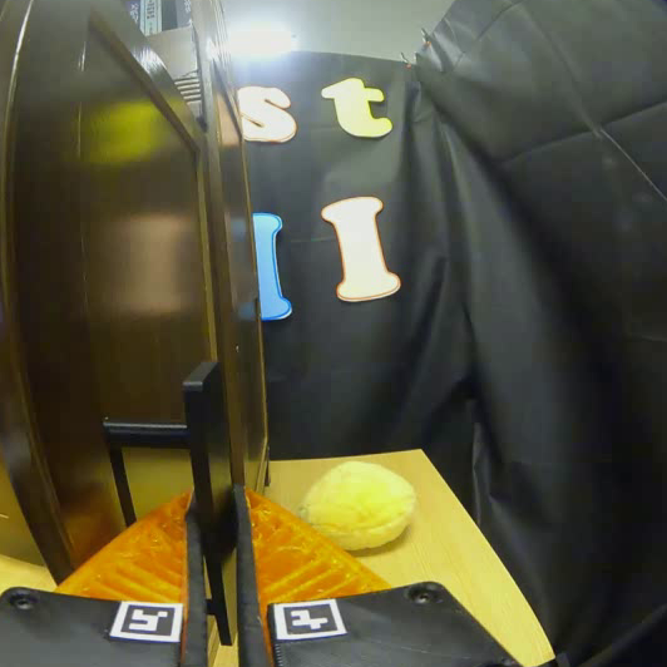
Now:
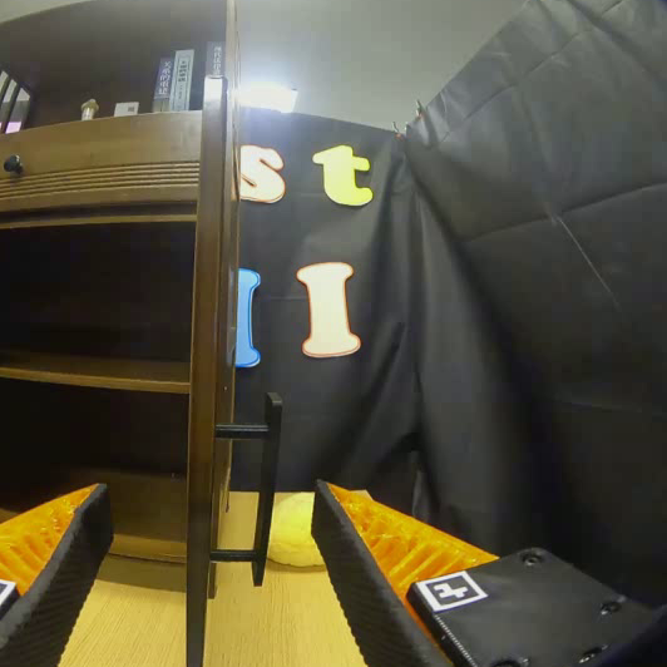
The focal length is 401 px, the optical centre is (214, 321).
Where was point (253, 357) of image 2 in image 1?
[284, 308]
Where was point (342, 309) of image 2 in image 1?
[376, 246]
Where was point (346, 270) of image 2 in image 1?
[375, 204]
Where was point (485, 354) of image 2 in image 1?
[539, 287]
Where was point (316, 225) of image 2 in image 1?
[335, 160]
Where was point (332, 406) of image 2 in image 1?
[376, 355]
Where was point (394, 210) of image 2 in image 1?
[417, 138]
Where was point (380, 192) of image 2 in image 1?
[400, 121]
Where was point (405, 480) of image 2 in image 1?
[462, 435]
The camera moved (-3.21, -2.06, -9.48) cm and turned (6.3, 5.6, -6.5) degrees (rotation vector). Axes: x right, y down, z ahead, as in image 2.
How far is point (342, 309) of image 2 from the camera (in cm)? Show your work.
Match in image 1: (376, 246)
Lens distortion: too large to triangulate
Depth ≈ 109.7 cm
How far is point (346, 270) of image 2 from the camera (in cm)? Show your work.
Match in image 1: (375, 204)
Lens distortion: too large to triangulate
Depth ≈ 111.4 cm
